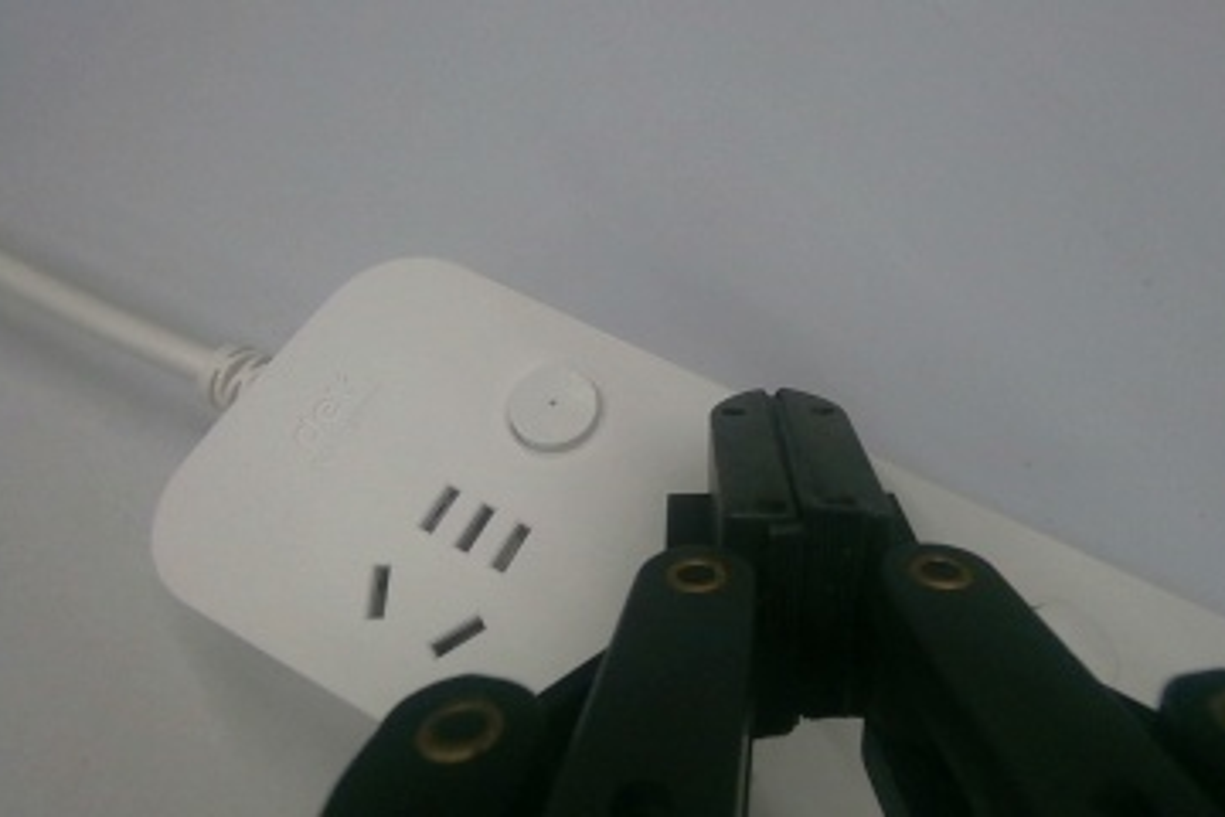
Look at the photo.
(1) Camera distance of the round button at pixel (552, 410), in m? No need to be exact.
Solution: 0.12 metres.
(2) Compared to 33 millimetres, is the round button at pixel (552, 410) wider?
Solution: No.
